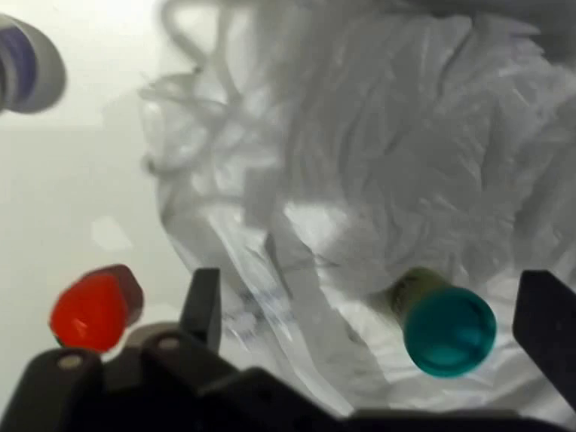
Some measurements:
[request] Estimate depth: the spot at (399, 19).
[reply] 286 millimeters
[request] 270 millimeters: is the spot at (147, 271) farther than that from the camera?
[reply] yes
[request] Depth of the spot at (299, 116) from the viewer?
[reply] 299 millimeters
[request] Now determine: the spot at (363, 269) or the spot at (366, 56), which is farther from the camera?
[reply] the spot at (363, 269)
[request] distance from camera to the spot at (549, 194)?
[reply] 326 millimeters
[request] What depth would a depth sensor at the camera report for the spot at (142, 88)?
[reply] 296 millimeters
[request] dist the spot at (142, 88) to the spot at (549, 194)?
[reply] 239 millimeters
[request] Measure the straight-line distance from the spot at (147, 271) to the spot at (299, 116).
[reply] 138 millimeters
